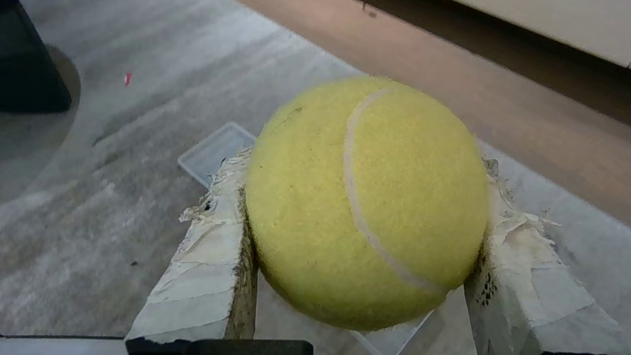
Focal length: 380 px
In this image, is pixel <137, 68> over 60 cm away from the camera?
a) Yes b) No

a

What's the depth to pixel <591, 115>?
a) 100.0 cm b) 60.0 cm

a

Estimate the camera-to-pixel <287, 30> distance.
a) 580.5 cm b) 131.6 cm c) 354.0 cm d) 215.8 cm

b

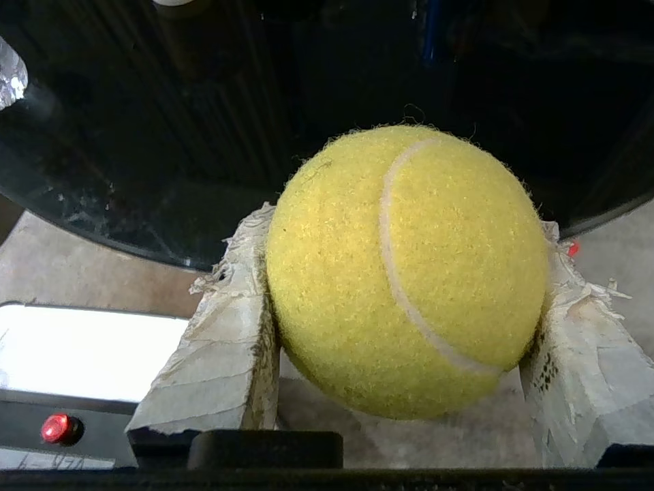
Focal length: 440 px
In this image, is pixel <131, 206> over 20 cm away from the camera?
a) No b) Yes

b

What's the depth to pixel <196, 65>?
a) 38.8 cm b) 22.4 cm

a

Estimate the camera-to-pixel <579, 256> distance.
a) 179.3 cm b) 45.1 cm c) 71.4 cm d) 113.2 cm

c

